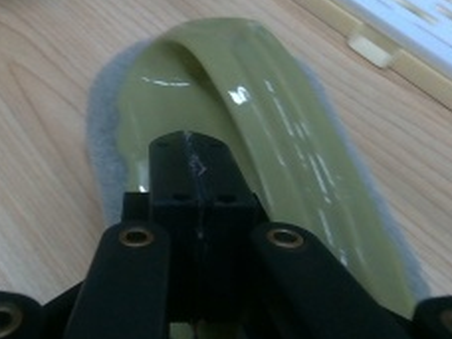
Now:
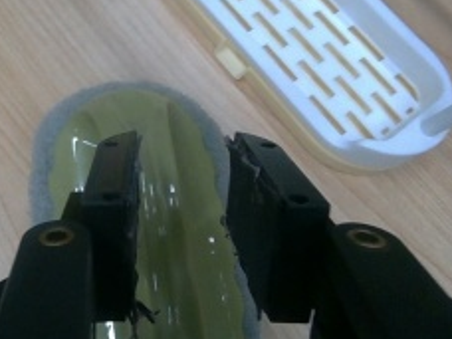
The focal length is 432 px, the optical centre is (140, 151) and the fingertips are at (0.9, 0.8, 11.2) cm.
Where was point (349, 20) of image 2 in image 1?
out of view
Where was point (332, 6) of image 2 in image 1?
out of view
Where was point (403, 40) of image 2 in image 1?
out of view
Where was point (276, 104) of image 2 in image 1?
[446, 86]
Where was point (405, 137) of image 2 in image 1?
out of view
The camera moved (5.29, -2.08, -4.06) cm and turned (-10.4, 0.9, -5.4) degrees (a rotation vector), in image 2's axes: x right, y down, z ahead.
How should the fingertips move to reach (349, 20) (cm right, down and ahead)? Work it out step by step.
Match in image 1: out of view, so can't triangulate
Depth ≈ 21.1 cm
Right of the camera = (x − centre x) × depth ÷ focal length = (349 − 140) × 21.1 ÷ 432 = 10.2 cm
Down from the camera = (y − centre y) × depth ÷ focal length = (20 − 151) × 21.1 ÷ 432 = -6.4 cm
Offset = (right, down, depth) − fingertips = (10.2, -6.4, 21.1) − (0.9, 0.8, 11.2) = (9.3, -7.2, 9.9) cm
Between the fingers? no
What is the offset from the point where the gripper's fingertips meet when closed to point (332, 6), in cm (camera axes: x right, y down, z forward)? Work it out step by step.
Match in image 1: out of view, so can't triangulate
Depth ≈ 21.2 cm
Right of the camera = (x − centre x) × depth ÷ focal length = (332 − 140) × 21.2 ÷ 432 = 9.4 cm
Down from the camera = (y − centre y) × depth ÷ focal length = (6 − 151) × 21.2 ÷ 432 = -7.1 cm
Offset = (right, down, depth) − fingertips = (9.4, -7.1, 21.2) − (0.9, 0.8, 11.2) = (8.5, -7.9, 10.0) cm
Between the fingers? no
